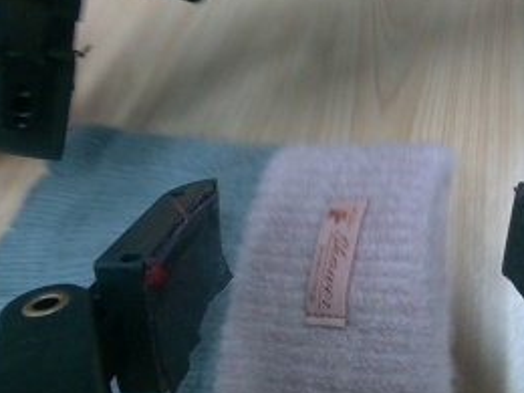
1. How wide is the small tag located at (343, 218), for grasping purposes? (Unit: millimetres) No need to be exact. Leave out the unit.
12
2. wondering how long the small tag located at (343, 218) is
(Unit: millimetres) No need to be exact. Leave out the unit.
43
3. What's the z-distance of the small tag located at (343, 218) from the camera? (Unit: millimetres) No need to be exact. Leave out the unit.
149
